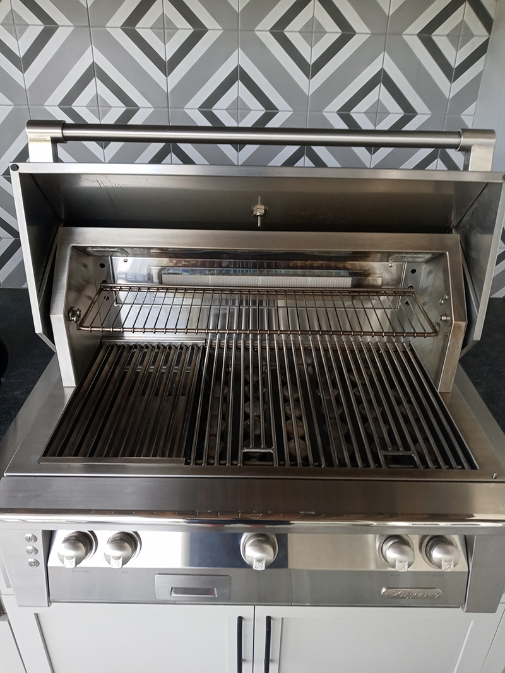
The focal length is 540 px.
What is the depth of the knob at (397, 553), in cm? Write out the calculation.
Edge pixels: (397, 535), (397, 570)
Real size ≈ 6.9 cm
Apparent size = 570 - 535 = 35 px
Depth = focal length × real size / apparent size = 540 × 6.9 / 35 = 106.5 cm
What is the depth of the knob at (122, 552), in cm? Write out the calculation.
Edge pixels: (121, 531), (121, 567)
Real size ≈ 7.0 cm
Apparent size = 567 - 531 = 36 px
Depth = focal length × real size / apparent size = 540 × 7.0 / 36 = 105.0 cm
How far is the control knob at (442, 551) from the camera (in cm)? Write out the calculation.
Edge pixels: (442, 535), (442, 570)
Real size ≈ 6.8 cm
Apparent size = 570 - 535 = 35 px
Depth = focal length × real size / apparent size = 540 × 6.8 / 35 = 104.9 cm
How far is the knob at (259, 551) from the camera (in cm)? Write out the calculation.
Edge pixels: (259, 533), (259, 570)
Real size ≈ 7.2 cm
Apparent size = 570 - 533 = 37 px
Depth = focal length × real size / apparent size = 540 × 7.2 / 37 = 105.1 cm
